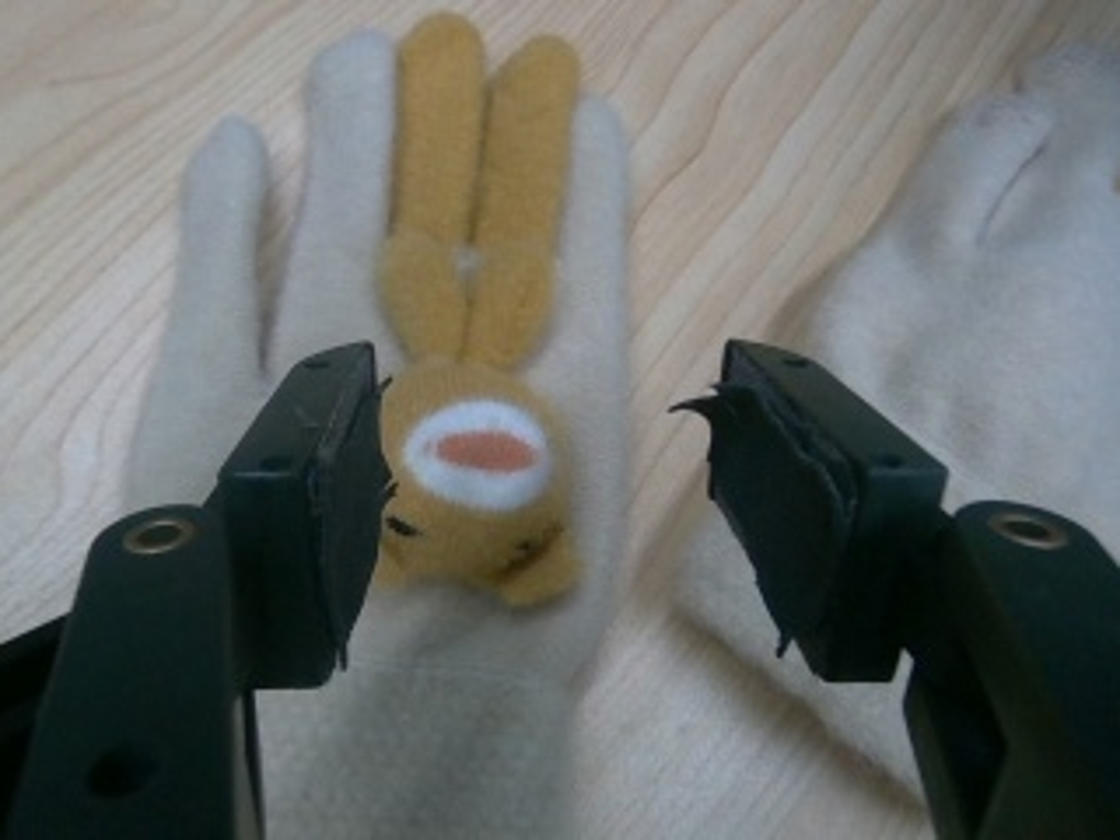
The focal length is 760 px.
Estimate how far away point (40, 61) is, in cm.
18.0
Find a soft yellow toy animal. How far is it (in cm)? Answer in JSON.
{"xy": [470, 435], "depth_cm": 12.8}
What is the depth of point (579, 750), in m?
0.14
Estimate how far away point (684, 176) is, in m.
0.18
